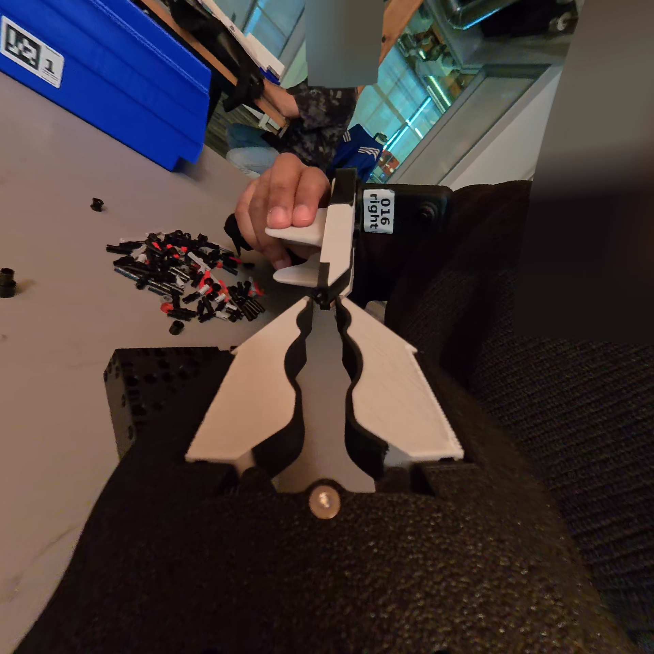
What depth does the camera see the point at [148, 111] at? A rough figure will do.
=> 0.30 m.
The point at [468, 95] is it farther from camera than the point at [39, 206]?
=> Yes.
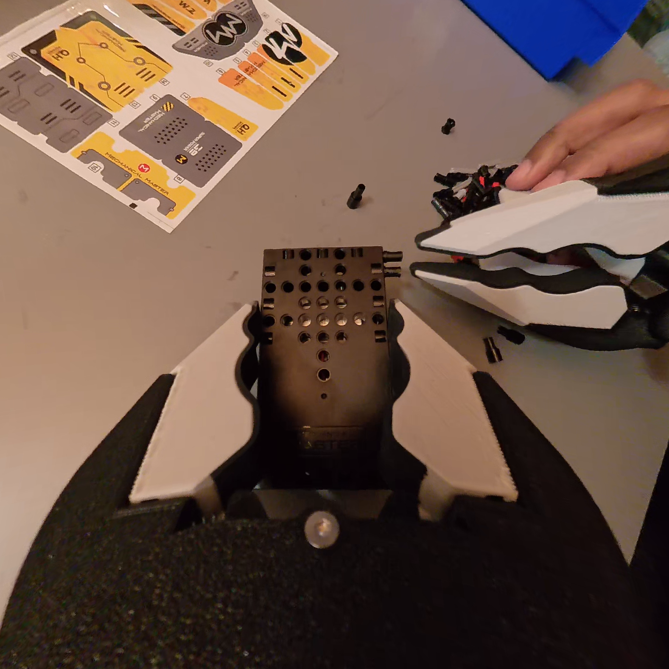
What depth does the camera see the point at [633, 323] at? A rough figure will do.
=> 0.15 m.
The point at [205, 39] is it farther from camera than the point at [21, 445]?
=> Yes.
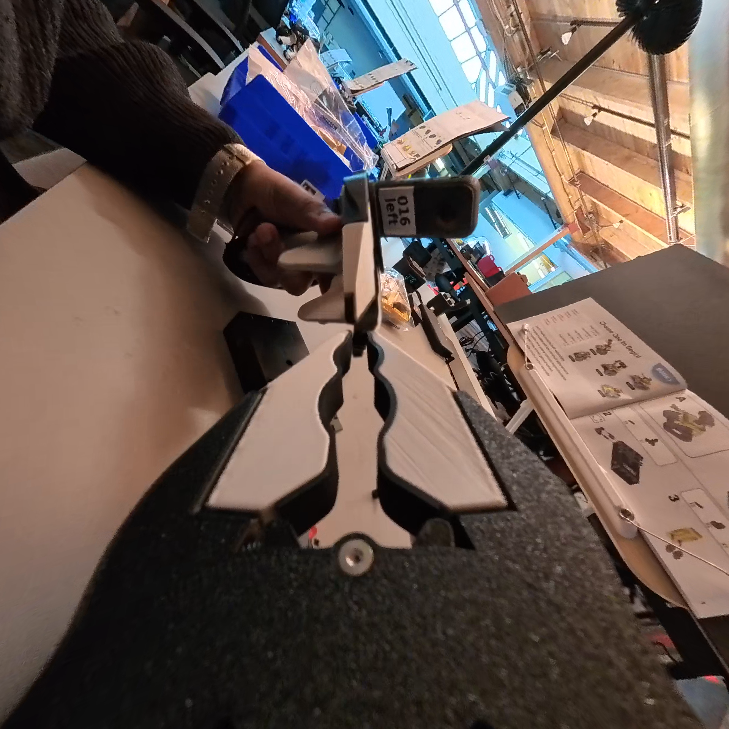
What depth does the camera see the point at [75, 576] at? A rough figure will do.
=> 0.11 m.
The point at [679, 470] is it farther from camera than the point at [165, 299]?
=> Yes.
